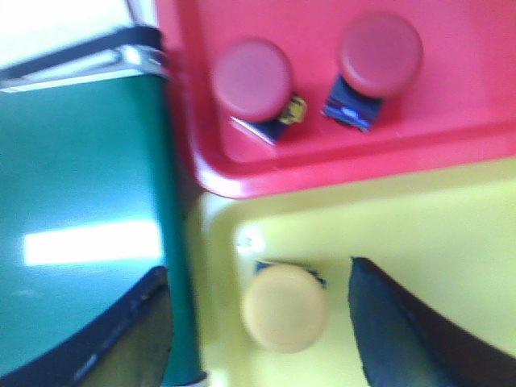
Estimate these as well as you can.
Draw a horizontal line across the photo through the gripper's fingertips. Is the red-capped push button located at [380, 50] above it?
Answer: Yep
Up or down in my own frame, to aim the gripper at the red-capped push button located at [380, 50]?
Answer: Up
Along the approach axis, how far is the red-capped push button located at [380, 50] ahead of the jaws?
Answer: 0.092 m
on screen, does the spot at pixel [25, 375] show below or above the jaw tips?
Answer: Below
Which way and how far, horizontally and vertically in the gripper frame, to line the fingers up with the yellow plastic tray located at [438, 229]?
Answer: 0.111 m right, 0.044 m down
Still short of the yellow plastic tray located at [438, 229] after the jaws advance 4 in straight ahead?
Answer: Yep
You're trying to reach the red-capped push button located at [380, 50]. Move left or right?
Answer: Right
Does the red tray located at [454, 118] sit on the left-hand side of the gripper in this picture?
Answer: Nope
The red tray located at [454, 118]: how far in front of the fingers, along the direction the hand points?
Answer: 0.155 m
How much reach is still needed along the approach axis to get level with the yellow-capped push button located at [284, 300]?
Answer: 0.051 m
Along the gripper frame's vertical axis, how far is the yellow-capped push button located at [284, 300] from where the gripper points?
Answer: 0.040 m down
